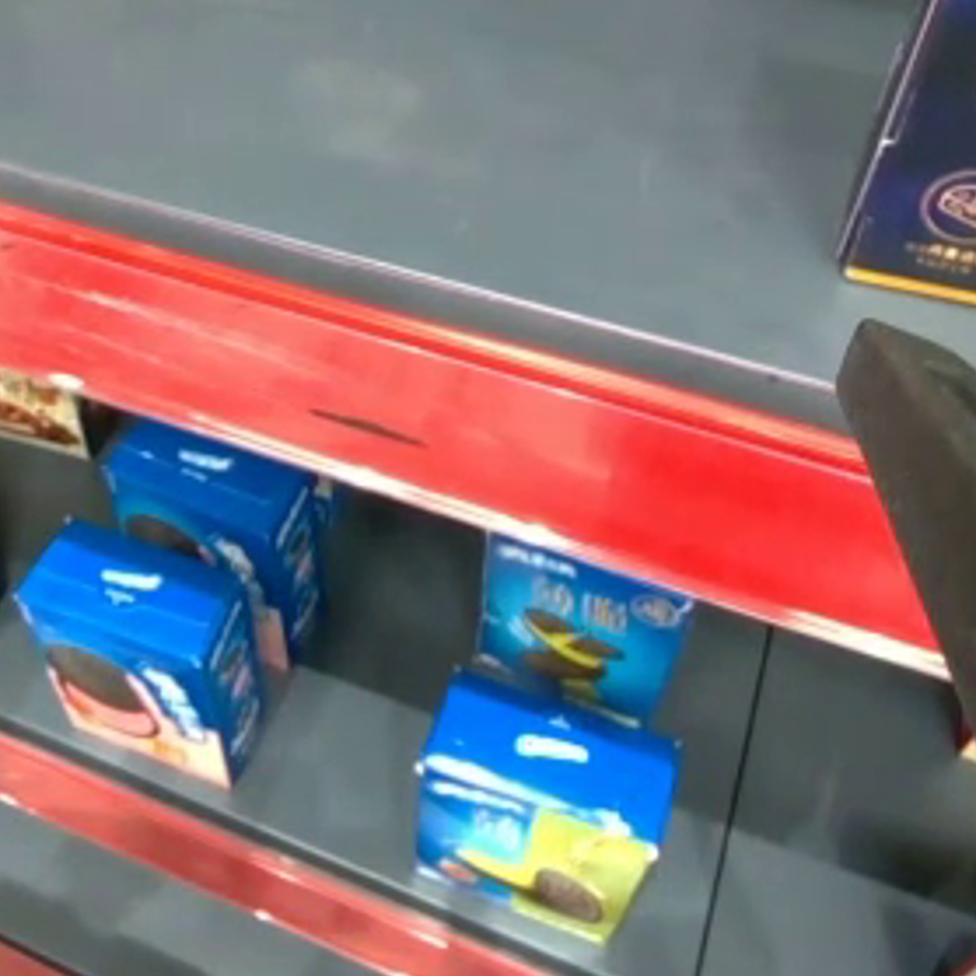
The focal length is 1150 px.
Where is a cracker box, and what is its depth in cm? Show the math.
Pixel: (550, 785)
Endpoints: (422, 769), (654, 847)
Span in pixels = √((654 − 422)² + (847 − 769)²) = 245 px
Real span ≈ 9.6 cm
Depth = focal length × real span ÷ span in pixels = 1150 × 9.6 ÷ 245 = 45.1 cm
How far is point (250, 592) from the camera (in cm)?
57.0
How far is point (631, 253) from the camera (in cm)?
24.6
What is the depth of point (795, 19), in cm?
30.0
